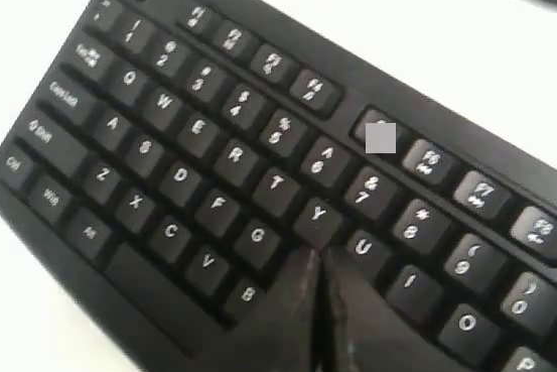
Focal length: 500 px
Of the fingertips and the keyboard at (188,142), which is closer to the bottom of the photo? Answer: the fingertips
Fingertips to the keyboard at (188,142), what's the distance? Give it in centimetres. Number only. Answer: 9.6
